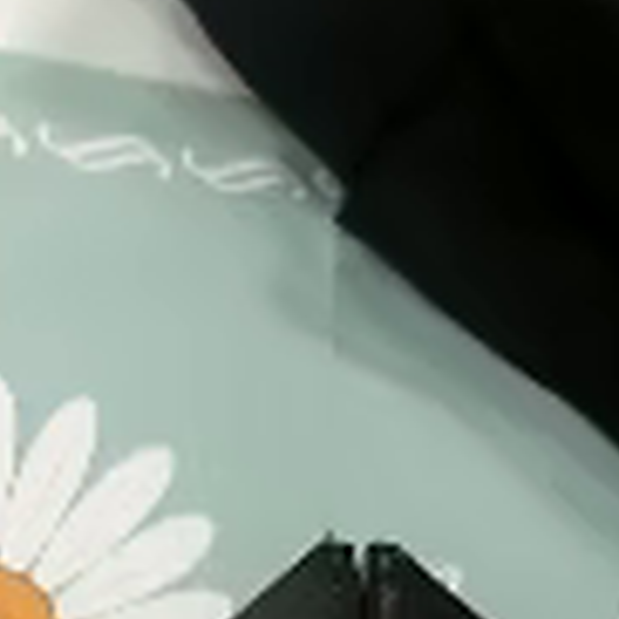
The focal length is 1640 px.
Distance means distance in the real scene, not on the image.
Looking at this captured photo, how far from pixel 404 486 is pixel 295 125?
0.092 meters

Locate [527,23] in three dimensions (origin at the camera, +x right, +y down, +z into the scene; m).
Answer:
(0.053, -0.070, 0.401)

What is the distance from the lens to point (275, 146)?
15.52 inches

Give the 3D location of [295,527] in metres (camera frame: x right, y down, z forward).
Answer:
(-0.003, 0.052, 0.389)

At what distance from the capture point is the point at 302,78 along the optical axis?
15.37 inches

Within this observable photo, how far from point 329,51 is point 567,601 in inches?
6.12

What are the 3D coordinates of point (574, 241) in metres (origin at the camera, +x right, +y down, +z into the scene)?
(0.069, -0.018, 0.421)

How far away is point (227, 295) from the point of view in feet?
1.264

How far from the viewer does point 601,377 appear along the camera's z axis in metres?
0.427

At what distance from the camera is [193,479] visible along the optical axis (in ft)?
1.239

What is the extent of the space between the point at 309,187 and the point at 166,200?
3.8 cm

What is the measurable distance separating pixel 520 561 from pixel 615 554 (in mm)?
31

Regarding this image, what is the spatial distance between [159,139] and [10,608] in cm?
11.1

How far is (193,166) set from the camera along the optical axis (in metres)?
0.384

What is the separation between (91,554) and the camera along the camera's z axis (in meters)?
0.364

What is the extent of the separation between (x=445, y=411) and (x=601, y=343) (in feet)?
0.156

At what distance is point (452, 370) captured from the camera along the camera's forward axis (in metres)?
0.413

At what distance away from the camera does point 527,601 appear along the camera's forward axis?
0.418 meters
